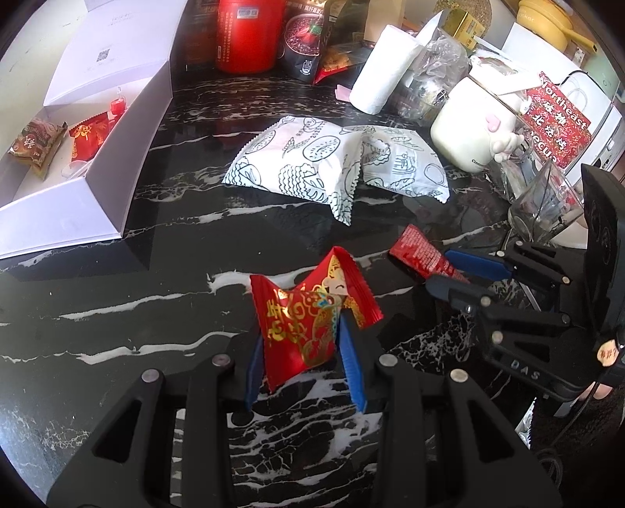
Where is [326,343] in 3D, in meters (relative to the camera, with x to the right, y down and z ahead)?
(0.010, 0.046, 0.112)

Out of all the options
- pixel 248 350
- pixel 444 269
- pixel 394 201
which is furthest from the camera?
pixel 394 201

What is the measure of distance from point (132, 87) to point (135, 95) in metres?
0.014

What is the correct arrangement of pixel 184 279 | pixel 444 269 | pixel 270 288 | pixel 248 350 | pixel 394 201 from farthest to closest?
pixel 394 201 → pixel 444 269 → pixel 184 279 → pixel 270 288 → pixel 248 350

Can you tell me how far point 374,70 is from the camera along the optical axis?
0.233m

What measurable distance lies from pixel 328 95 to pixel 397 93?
10.3cm

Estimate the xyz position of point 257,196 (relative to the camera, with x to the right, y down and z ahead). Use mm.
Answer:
(-36, -40, 174)

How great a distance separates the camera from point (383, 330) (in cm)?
14.0

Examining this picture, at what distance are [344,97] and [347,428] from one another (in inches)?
14.66

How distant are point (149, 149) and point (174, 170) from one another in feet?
0.171

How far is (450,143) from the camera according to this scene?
0.246 meters

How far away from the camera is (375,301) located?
0.139 meters

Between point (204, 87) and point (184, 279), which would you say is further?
point (204, 87)

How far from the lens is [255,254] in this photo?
0.150 meters

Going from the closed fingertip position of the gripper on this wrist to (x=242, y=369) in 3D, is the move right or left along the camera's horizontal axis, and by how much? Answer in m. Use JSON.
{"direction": "left", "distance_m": 0.021}

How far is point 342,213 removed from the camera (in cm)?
14.9

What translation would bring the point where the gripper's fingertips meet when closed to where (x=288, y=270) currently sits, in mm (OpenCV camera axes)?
(-10, -22, 18)

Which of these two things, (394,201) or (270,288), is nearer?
(270,288)

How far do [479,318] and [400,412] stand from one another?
101 mm

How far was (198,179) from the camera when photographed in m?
0.173

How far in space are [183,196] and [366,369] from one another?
0.165 m

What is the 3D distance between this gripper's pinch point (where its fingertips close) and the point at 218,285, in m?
0.053

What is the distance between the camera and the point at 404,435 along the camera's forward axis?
44 mm

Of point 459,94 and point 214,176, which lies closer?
point 214,176

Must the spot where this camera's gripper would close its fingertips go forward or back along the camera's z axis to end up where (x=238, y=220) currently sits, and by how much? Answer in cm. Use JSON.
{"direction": "forward", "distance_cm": 3.0}

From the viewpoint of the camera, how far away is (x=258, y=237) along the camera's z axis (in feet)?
0.514

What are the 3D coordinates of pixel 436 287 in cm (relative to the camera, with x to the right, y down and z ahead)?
(9.4, 2.6, 15.1)
